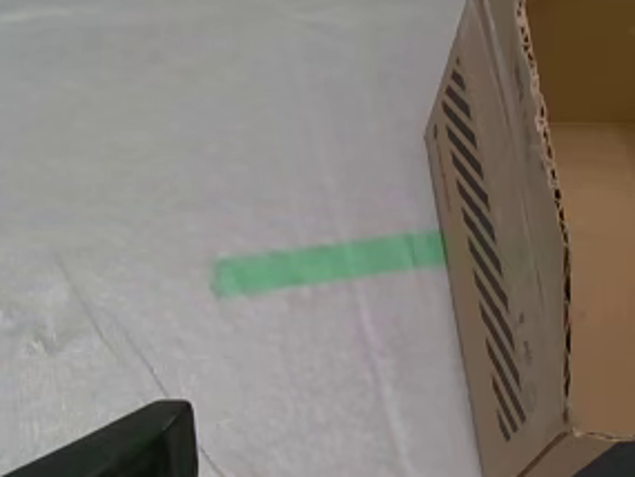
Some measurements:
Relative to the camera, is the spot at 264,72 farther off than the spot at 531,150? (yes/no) Yes.
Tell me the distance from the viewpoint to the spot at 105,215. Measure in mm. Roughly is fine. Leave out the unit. 410
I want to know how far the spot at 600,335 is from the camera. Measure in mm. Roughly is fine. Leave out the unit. 392
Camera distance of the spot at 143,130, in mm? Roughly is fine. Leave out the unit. 436
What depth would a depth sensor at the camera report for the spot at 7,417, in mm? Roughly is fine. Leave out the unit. 359
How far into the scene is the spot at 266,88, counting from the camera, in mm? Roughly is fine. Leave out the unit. 456
